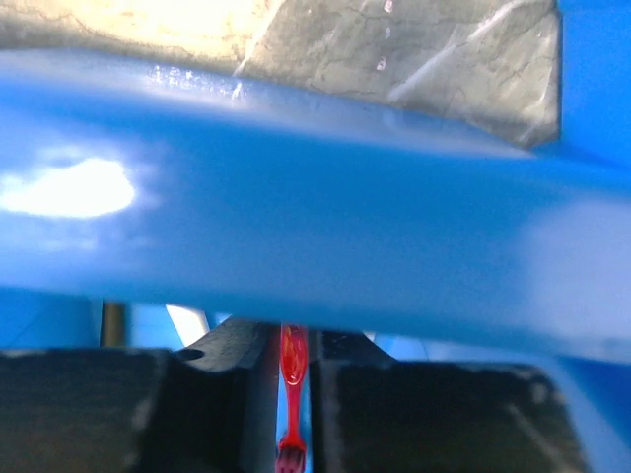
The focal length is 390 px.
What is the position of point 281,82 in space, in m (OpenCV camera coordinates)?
(-0.010, -0.049, 0.120)

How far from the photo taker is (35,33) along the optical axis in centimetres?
11.3

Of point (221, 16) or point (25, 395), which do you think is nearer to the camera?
point (25, 395)

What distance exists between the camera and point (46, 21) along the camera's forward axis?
112mm

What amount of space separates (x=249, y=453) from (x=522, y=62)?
13.1 cm

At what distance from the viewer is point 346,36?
0.115 meters

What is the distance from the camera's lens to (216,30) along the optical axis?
0.113m

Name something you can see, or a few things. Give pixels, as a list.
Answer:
- red toothbrush (293, 405)

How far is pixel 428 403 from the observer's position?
0.032 meters

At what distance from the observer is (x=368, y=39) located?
0.115m

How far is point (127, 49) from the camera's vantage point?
115mm

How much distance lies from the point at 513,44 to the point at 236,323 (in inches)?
4.53

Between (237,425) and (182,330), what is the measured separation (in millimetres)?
99

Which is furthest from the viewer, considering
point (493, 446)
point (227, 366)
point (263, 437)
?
point (263, 437)

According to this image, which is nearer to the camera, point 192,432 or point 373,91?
point 192,432

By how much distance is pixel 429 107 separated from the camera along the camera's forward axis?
12.5 centimetres

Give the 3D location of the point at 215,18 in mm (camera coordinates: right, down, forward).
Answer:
(-29, -65, 112)

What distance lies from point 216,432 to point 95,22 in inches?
4.67
